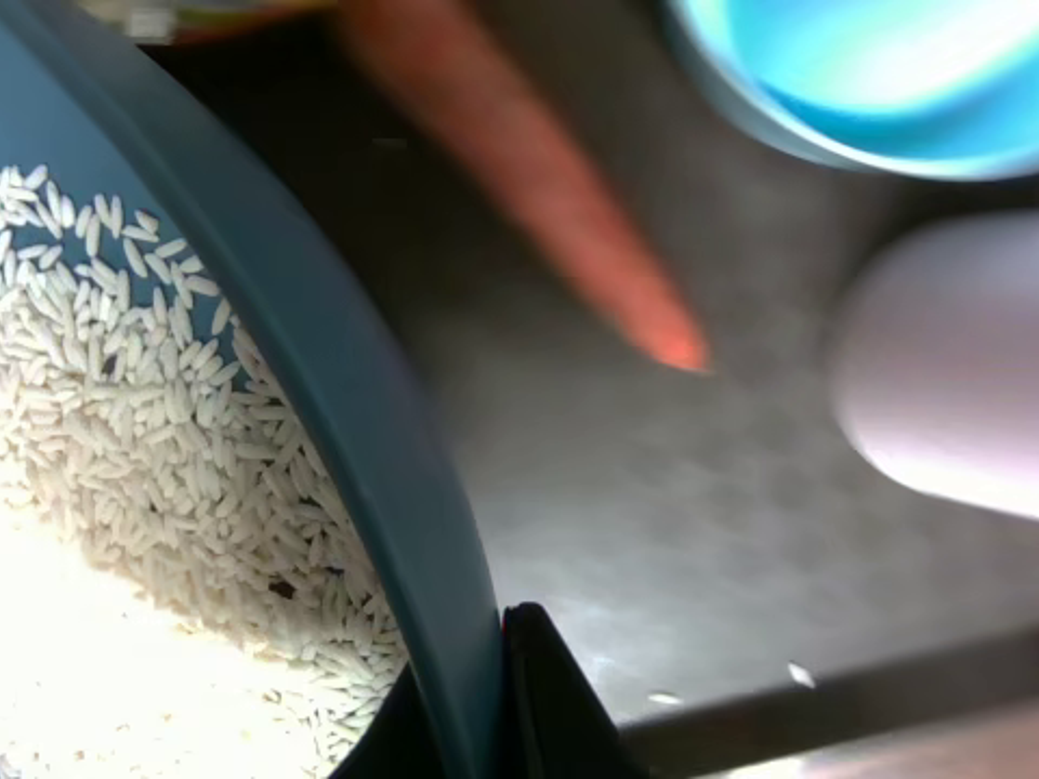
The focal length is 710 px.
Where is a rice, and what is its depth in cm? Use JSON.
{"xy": [102, 574], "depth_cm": 12.2}
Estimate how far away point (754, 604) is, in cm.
19.9
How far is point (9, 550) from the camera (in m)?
0.13
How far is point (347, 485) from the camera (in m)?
0.06
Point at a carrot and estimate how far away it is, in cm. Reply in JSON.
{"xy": [425, 50], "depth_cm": 16.5}
